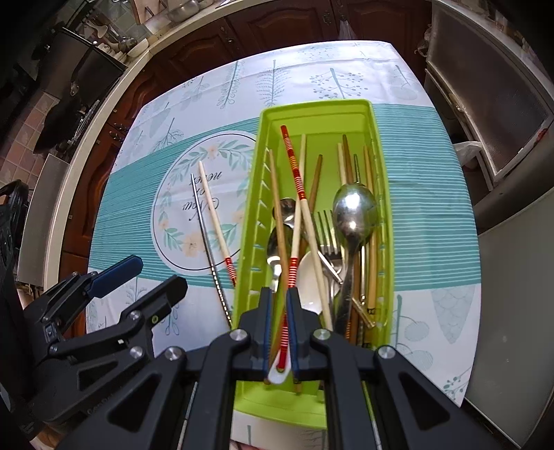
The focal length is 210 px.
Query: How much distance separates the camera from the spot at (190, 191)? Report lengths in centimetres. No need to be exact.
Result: 27 cm
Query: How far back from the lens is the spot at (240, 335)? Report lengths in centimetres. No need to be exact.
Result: 8 cm
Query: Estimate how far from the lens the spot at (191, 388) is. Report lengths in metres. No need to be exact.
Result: 0.06 m
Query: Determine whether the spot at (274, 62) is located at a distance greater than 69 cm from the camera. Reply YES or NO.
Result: NO
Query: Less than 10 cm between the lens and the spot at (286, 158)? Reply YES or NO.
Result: NO
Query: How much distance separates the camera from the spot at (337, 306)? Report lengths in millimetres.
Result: 167 mm
